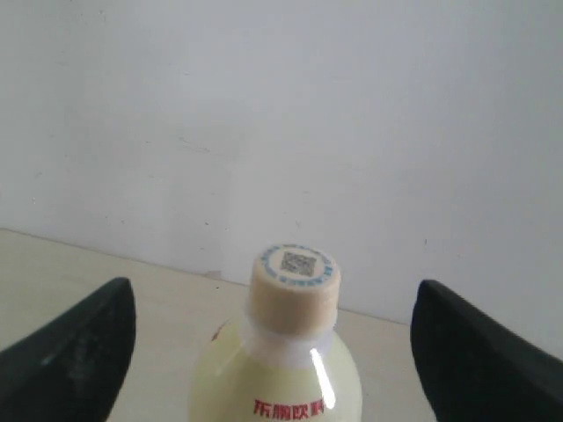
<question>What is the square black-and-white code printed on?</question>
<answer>The top of the bottle cap</answer>
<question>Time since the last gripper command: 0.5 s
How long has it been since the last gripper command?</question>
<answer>0.5 seconds</answer>
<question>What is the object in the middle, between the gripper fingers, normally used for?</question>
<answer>It is used to hold a drink.</answer>
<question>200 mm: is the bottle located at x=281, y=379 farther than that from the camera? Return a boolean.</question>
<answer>False</answer>
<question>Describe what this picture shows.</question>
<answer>A pale yellow bottle with a light-coloured cap and red lettering stands on a light wooden-looking surface in front of a plain pale wall, between two dark, blurry gripper fingers.</answer>
